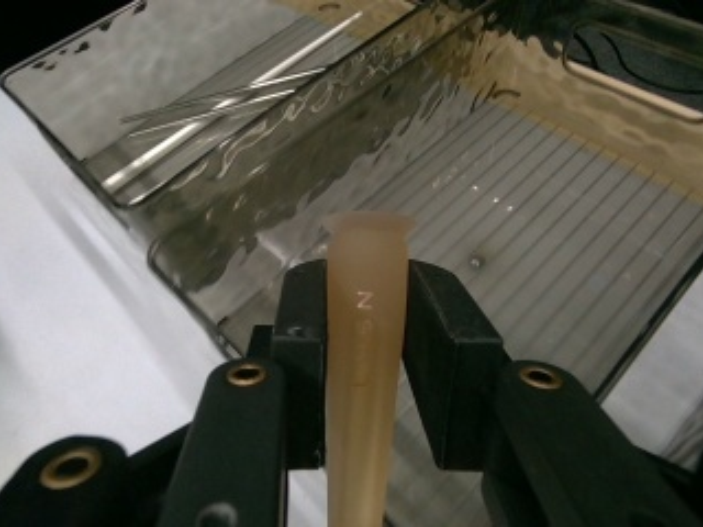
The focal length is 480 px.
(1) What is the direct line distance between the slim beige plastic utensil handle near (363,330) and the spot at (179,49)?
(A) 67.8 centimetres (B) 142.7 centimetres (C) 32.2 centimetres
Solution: C
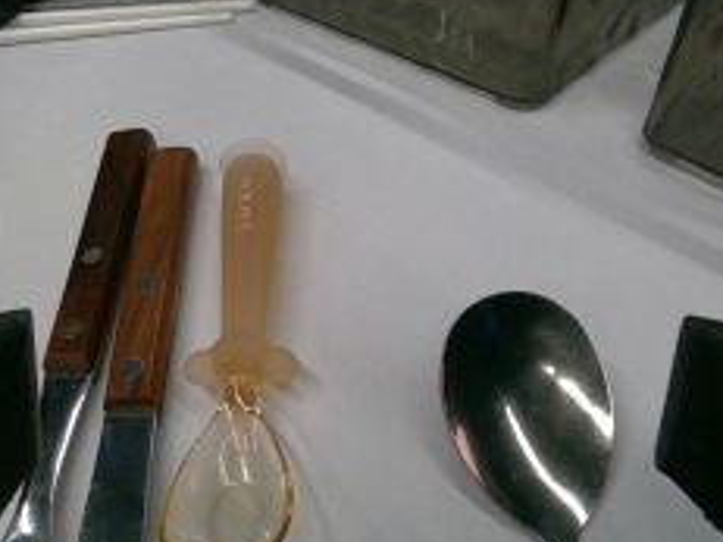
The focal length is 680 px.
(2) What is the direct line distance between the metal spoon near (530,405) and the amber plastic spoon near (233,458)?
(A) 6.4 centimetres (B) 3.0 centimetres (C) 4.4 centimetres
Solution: A
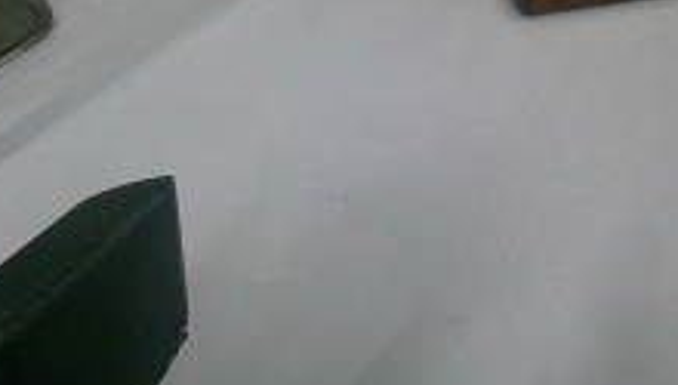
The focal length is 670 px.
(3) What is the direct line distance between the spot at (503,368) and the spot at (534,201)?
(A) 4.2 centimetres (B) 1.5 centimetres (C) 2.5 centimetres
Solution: A
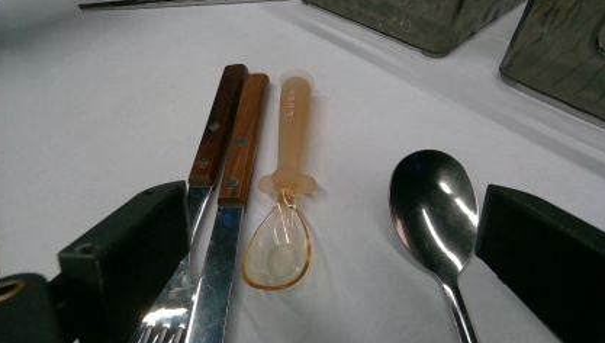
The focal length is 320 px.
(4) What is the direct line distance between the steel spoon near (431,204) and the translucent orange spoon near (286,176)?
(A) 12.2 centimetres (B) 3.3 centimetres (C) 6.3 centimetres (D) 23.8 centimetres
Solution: C
